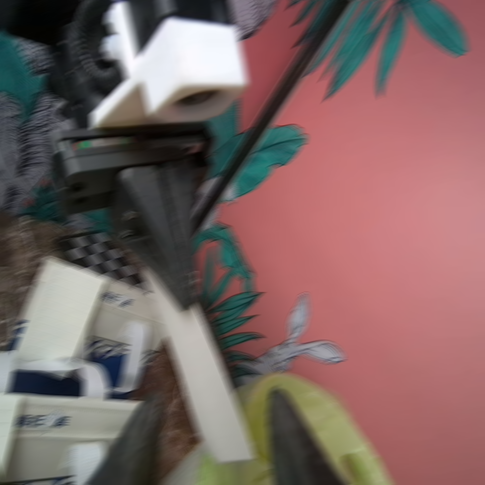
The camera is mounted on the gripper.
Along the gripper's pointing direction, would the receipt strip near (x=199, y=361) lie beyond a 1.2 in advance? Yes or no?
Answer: Yes
